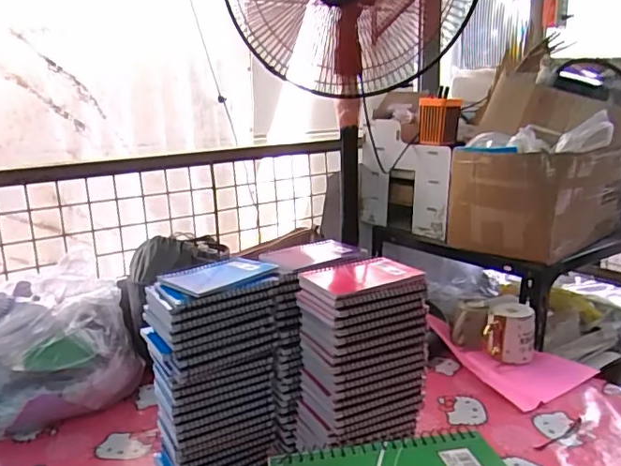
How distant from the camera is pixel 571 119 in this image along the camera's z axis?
105.2cm

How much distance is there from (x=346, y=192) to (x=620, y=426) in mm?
699

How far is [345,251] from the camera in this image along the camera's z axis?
741mm

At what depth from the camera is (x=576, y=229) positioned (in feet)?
3.482

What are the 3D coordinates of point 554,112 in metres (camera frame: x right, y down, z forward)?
(0.479, -0.238, 1.063)

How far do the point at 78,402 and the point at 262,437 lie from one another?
326 mm

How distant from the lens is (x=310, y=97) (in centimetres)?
257.0

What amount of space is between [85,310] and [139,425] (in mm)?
200

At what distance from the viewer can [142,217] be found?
1.072 meters

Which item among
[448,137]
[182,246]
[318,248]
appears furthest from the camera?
[448,137]

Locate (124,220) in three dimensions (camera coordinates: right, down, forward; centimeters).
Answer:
(-39.0, -2.5, 106.5)

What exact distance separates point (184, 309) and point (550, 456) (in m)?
0.546

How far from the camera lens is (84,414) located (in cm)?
83.9

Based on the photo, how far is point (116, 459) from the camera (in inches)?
28.86

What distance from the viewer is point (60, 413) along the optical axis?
801mm

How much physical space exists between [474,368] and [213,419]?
520 millimetres

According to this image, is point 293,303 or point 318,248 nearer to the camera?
point 293,303

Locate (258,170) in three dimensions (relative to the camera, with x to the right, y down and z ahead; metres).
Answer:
(-0.126, -0.149, 1.234)

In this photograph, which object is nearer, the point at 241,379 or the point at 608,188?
the point at 241,379

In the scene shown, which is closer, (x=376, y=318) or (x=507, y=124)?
(x=376, y=318)

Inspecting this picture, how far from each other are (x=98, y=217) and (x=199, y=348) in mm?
568

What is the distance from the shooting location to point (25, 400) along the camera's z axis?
0.772 metres

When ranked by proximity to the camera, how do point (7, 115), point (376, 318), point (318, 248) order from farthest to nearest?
point (7, 115)
point (318, 248)
point (376, 318)
